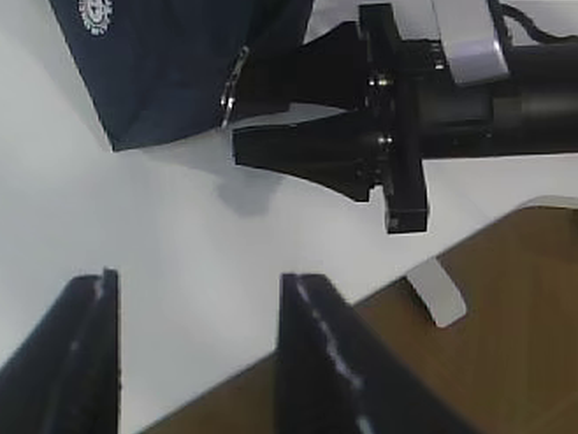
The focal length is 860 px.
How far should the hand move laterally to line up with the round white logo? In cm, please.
left 5.5
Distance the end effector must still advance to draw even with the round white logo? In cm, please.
37.8
